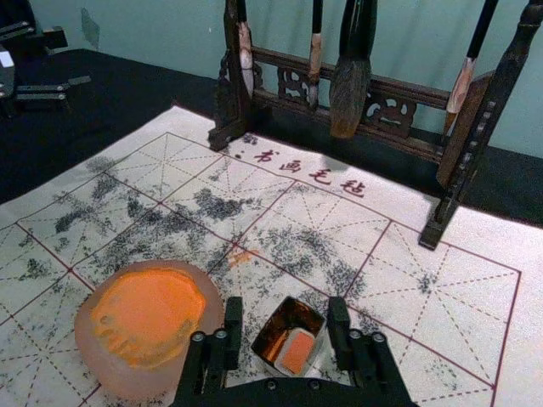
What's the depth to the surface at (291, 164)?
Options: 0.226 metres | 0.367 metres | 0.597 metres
0.367 metres
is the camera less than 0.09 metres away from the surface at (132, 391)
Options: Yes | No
No
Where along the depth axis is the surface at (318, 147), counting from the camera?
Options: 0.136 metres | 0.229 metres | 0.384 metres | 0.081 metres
0.384 metres
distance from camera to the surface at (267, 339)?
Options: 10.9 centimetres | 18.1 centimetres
18.1 centimetres
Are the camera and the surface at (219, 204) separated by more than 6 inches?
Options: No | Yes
Yes
